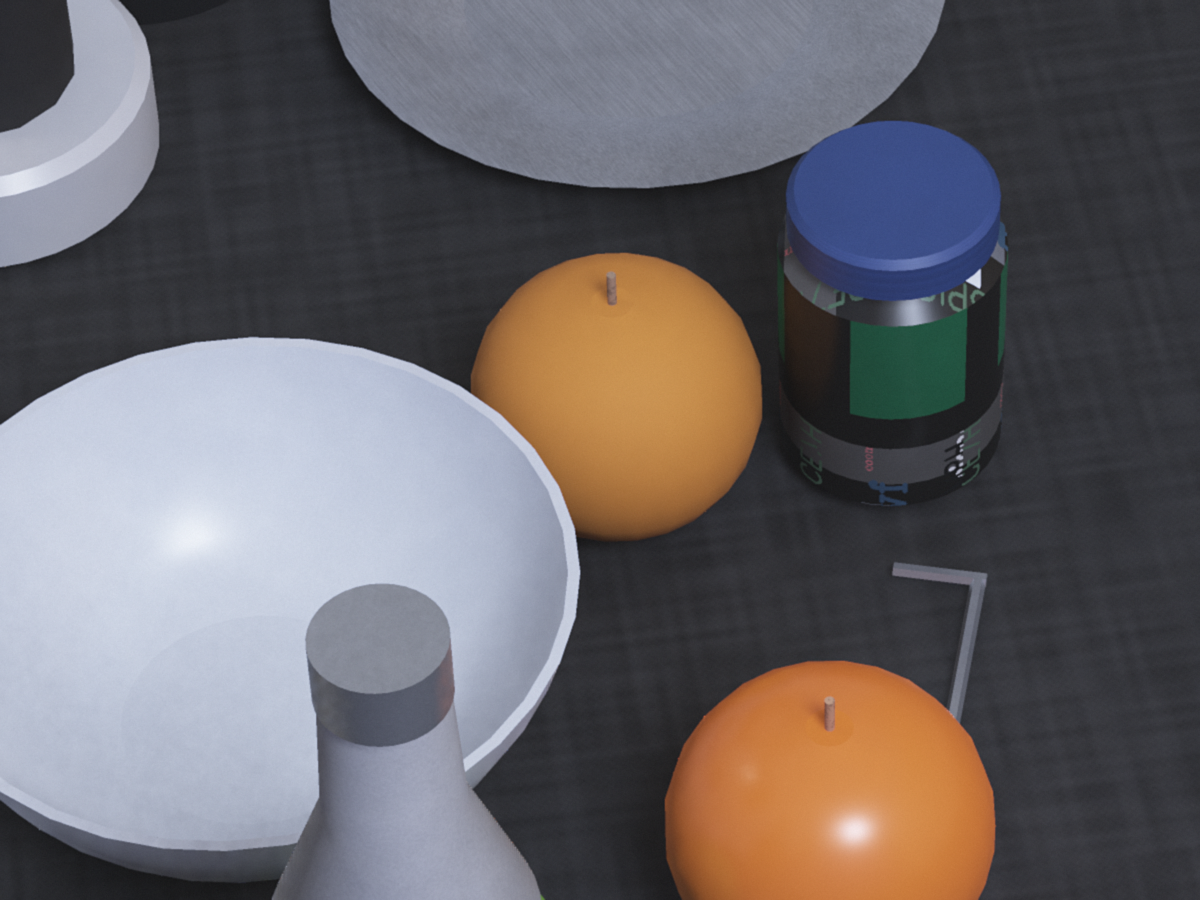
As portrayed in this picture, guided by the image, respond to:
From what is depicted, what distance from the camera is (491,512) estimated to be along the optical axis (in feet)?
4.365

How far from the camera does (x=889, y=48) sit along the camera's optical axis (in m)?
1.481

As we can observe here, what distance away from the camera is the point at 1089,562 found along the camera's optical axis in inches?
53.54

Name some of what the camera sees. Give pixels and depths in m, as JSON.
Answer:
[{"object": "jar", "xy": [891, 313], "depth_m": 1.317}]

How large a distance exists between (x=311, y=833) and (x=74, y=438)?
27.9 cm

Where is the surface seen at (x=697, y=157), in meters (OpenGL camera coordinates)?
(0.028, 0.084, -1.453)

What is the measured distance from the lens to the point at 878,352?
1325mm

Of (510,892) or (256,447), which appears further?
(256,447)

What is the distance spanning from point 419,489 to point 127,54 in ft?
0.619

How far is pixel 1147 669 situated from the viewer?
52.51 inches

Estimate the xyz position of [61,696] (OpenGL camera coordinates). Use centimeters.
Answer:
(-14.1, -6.4, -132.7)

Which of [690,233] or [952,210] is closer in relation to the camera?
[952,210]

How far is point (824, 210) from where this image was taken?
51.92 inches

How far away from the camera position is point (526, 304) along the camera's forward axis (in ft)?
4.397

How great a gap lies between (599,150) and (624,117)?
2.4 cm

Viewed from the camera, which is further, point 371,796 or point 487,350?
point 487,350

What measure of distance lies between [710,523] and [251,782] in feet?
0.493

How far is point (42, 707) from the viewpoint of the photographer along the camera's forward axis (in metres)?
1.321
